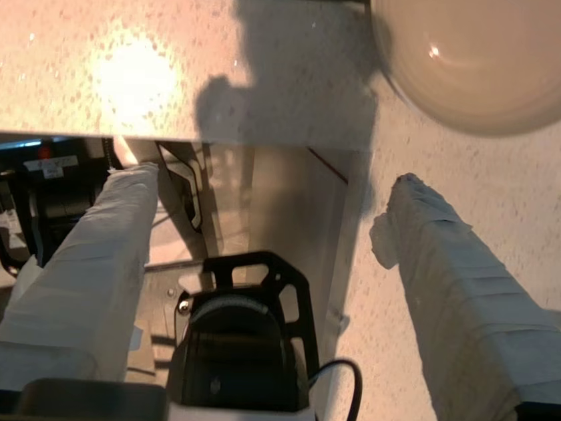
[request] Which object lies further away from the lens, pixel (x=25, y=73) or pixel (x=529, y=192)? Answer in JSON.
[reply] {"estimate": "pixel (x=529, y=192)"}
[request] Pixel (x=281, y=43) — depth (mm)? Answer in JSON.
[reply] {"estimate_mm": 311}
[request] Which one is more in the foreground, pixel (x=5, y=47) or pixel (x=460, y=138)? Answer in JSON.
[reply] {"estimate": "pixel (x=5, y=47)"}
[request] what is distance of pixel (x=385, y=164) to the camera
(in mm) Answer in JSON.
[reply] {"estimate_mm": 345}
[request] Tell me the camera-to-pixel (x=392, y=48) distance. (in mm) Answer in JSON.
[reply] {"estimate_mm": 305}
